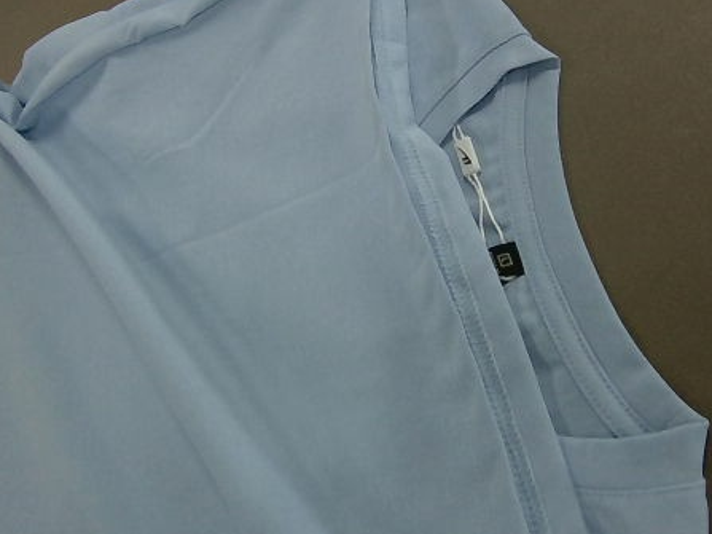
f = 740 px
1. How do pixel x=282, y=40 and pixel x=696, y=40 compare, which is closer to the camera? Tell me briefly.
The nearer one is pixel x=696, y=40.
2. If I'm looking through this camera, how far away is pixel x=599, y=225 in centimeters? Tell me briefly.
28.2 cm or so.
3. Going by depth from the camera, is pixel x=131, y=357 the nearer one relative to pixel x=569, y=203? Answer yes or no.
no
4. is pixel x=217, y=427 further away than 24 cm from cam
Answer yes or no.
yes
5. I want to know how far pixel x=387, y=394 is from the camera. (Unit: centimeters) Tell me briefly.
Roughly 30.2 cm from the viewpoint.
